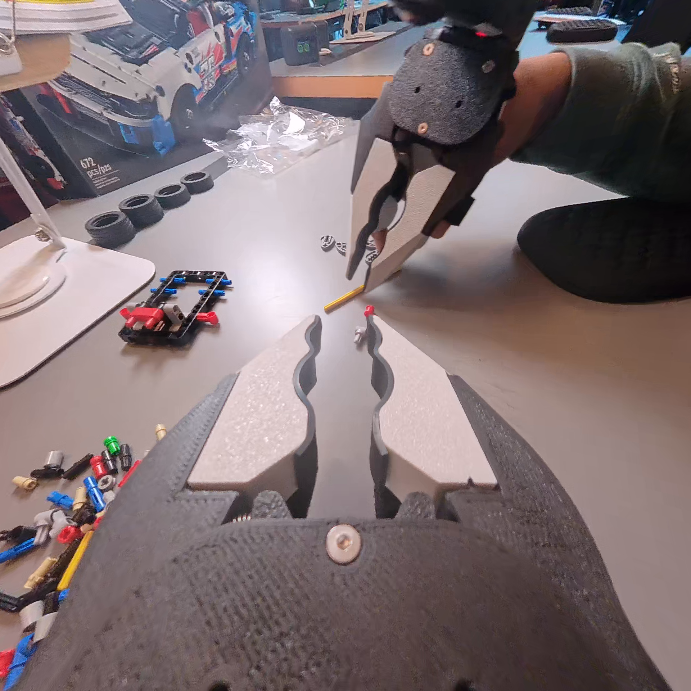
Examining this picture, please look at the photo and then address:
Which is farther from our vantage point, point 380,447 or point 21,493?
point 21,493

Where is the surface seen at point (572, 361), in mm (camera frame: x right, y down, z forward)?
(155, 11, 198)

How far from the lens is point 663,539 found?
0.134 meters

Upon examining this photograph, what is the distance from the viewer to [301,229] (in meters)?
0.333

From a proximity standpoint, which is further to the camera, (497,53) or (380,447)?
(497,53)

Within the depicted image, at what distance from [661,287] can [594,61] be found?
0.164 metres

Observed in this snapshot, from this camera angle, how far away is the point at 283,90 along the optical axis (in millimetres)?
601

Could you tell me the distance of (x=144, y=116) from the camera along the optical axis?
43.0 cm

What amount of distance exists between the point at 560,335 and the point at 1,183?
2360 millimetres

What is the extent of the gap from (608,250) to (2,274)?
1.842 ft

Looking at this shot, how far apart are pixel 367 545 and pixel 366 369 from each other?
156mm

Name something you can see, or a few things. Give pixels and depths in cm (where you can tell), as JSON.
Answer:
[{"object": "small red bush", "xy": [369, 308]}, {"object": "small grey pin", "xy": [358, 333], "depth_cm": 21.8}]

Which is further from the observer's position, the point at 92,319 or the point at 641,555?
the point at 92,319

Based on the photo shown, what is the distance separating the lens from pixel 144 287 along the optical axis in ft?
0.930

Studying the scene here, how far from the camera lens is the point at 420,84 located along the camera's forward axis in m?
0.182

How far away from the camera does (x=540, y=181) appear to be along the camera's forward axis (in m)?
0.364

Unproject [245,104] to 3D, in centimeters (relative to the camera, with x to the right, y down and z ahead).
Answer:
(-18.4, -44.4, 53.4)

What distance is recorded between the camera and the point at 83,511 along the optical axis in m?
0.152
